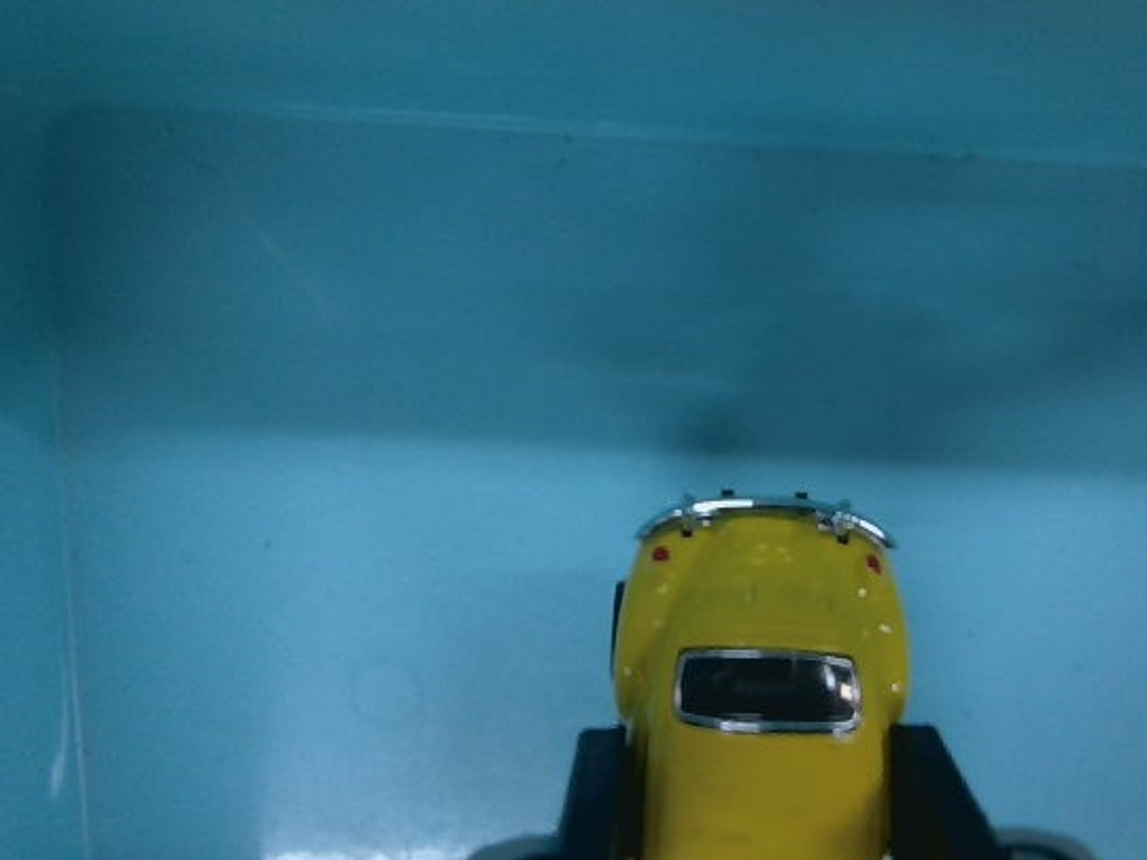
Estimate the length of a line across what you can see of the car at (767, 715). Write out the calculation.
True span ≈ 4.2 cm
Edges: (621, 715), (901, 715)
Span in the image = 901 − 621 = 280 px
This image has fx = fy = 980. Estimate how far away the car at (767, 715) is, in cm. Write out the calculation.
Depth = focal length × true span ÷ span in the image = 980 × 4.2 ÷ 280 = 14.7 cm
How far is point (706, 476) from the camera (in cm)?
19.1
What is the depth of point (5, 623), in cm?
18.1
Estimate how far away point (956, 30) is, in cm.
10.9
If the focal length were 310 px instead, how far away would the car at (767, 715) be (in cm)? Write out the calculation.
Depth = focal length × true span ÷ span in the image = 310 × 4.2 ÷ 280 = 4.7 cm
